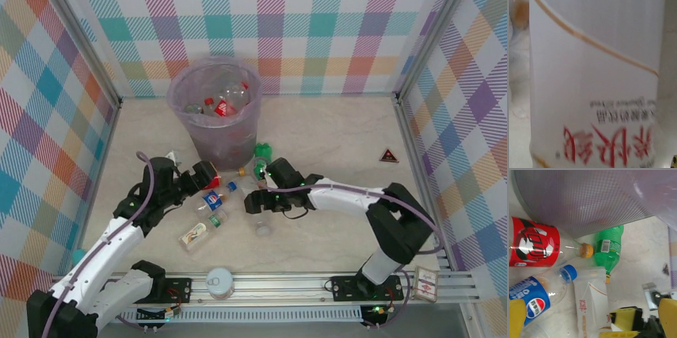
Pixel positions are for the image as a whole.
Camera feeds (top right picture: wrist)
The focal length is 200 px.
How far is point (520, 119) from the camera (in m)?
0.190
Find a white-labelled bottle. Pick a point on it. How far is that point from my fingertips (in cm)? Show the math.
Where the fingertips would meet: at (586, 166), depth ≈ 9.3 cm
White-labelled bottle: at (595, 95), depth ≈ 7.3 cm
Ahead = object depth − fingertip depth = 7.3 − 9.3 = -2.0 cm
Right of the fingertips ≈ 0.3 cm
Down from the fingertips ≈ -3.3 cm
Distance = √(ahead² + right² + down²) = √((-2.0)² + 0.3² + (-3.3)²) = 3.9 cm
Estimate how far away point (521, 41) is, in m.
0.178
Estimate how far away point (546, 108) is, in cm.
8.3
